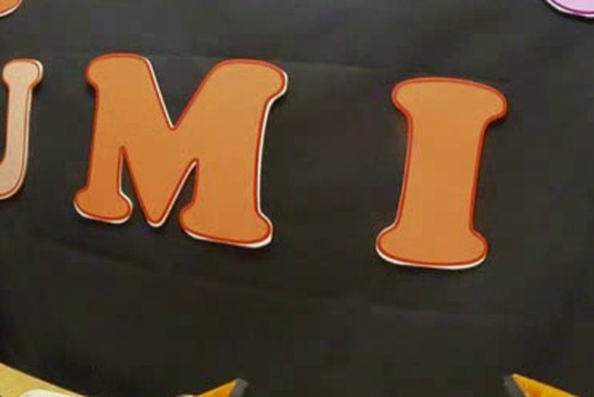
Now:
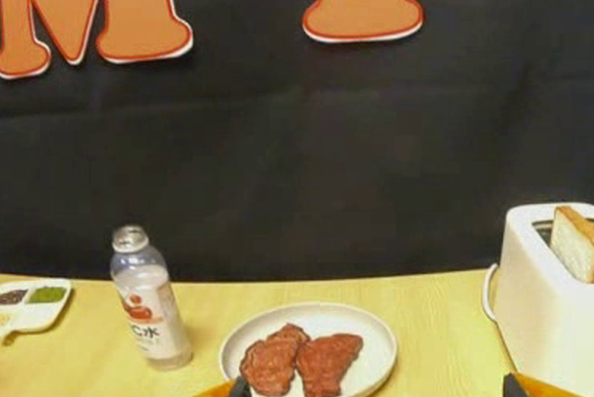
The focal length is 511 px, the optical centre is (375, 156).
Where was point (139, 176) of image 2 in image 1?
[192, 337]
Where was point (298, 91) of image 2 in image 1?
[359, 299]
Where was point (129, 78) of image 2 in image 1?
[204, 254]
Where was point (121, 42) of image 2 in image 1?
[204, 220]
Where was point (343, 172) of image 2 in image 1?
[385, 375]
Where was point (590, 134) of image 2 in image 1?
out of view
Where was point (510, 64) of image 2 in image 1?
[559, 296]
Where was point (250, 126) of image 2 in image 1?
[309, 320]
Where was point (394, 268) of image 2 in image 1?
out of view
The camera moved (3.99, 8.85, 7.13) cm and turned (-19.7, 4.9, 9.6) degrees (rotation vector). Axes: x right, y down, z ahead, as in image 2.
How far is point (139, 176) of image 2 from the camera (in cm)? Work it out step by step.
Match in image 1: (192, 337)
Lens distortion: too large to triangulate
Depth by eye ≈ 74.9 cm
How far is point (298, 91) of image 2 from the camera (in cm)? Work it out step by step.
Match in image 1: (359, 299)
Lens distortion: too large to triangulate
Depth by eye ≈ 71.4 cm
